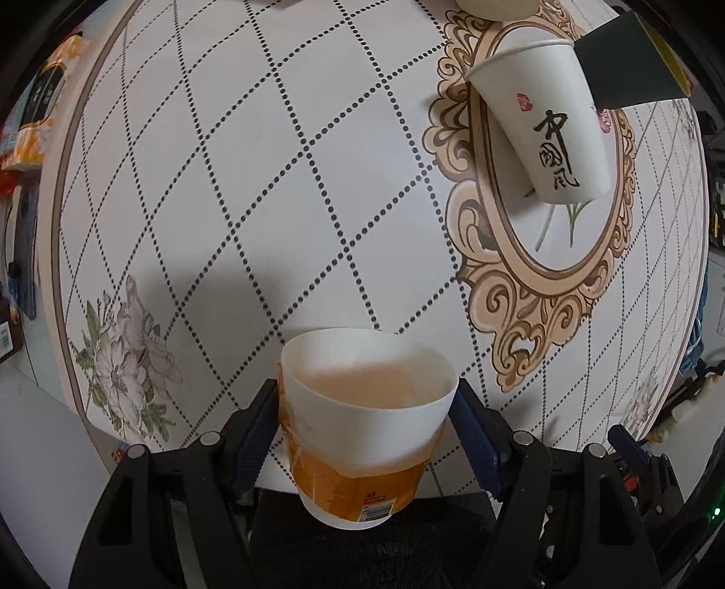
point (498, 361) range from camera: 18 cm.
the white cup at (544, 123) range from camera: 9 cm.
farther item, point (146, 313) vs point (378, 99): Point (146, 313).
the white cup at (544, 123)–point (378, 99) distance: 9 cm.
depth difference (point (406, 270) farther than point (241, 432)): 8 cm.
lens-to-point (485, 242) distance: 16 cm.
